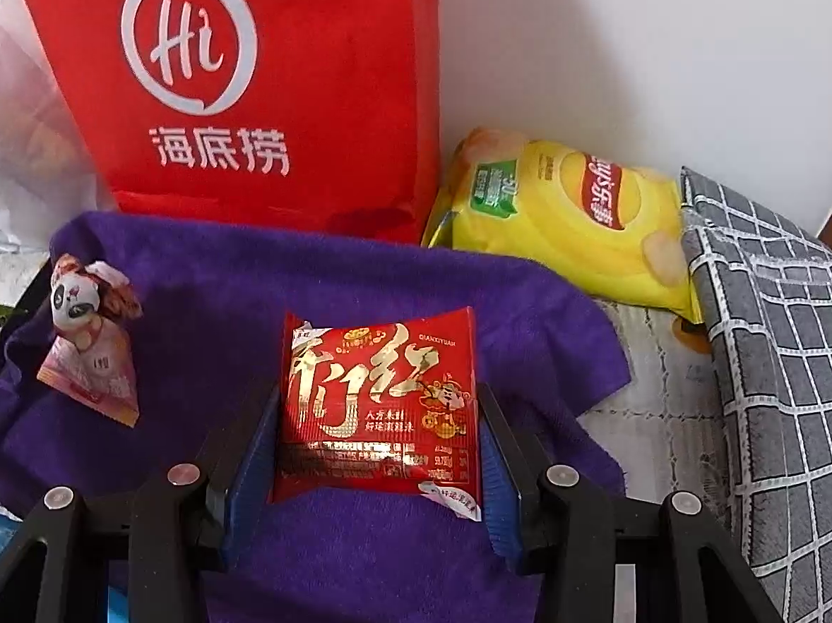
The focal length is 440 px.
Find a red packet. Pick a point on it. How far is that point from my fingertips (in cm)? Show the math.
Where the fingertips would meet: at (377, 401), depth ≈ 12.9 cm
Red packet: at (378, 404), depth ≈ 9.7 cm
Ahead = object depth - fingertip depth = 9.7 - 12.9 = -3.2 cm
Right of the fingertips ≈ 0.0 cm
Down from the fingertips ≈ -0.8 cm
Distance = √(ahead² + right² + down²) = √((-3.2)² + 0.0² + (-0.8)²) = 3.3 cm
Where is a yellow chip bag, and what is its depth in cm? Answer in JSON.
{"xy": [602, 223], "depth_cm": 23.5}
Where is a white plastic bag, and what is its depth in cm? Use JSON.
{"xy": [9, 168], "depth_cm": 23.0}
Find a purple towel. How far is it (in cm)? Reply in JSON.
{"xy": [366, 589], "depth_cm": 15.1}
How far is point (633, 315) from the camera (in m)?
0.235
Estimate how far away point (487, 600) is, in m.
0.127
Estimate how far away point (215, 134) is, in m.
0.211
